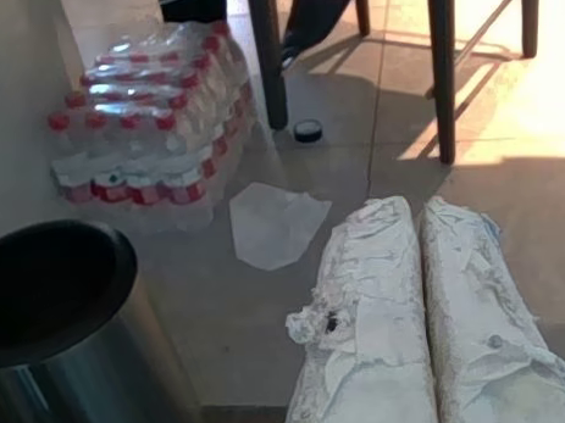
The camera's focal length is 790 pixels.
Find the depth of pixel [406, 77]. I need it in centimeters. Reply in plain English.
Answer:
The camera sees pixel [406, 77] at a depth of 168.2 centimeters.
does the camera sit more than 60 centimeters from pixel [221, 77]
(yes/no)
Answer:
yes
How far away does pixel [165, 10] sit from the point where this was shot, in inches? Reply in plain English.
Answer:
In this image, the depth of pixel [165, 10] is roughly 65.5 inches.
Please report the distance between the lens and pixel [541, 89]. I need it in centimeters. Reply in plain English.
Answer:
Pixel [541, 89] appears at a camera distance of 156.8 centimeters.
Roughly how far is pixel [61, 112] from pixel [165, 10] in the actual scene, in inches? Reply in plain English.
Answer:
A straight line from pixel [61, 112] to pixel [165, 10] would be 17.3 inches long.
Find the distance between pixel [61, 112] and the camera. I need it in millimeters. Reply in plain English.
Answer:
Pixel [61, 112] is at a depth of 1322 millimeters.
